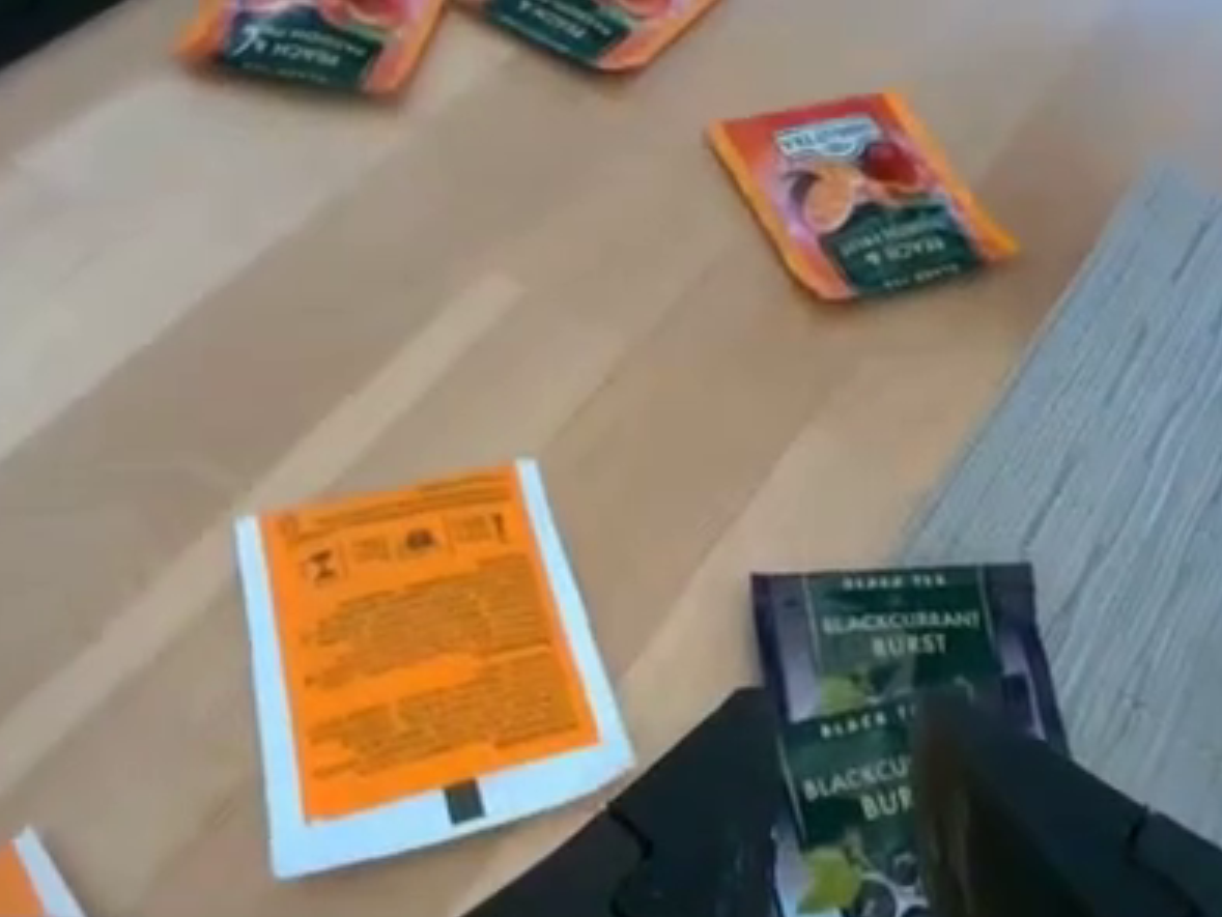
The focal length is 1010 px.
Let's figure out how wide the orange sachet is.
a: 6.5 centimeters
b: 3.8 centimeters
a: 6.5 centimeters
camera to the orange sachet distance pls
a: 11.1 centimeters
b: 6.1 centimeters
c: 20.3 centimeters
c: 20.3 centimeters
